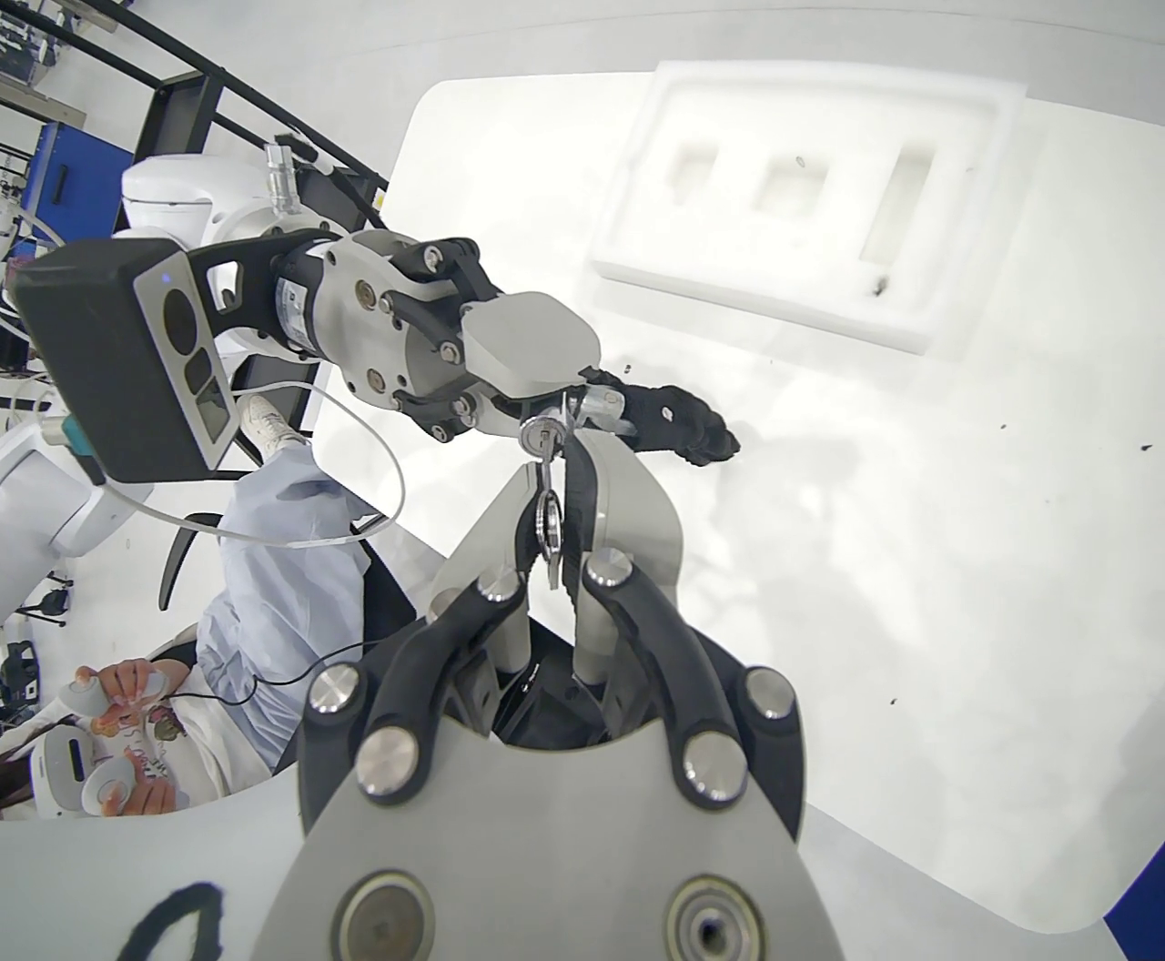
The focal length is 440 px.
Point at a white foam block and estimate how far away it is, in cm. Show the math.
Location: (819, 195)
Edge pixels: (773, 316), (834, 64)
Apparent span = sqrt((834 - 773)^2 + (316 - 64)^2) = 259 px
Physical span ≈ 22.0 cm
Distance from the camera = focal length * physical span / apparent span = 440 * 22.0 / 259 = 37.4 cm
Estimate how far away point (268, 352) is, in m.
0.229
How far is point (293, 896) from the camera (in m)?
0.045
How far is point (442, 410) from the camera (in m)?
0.191
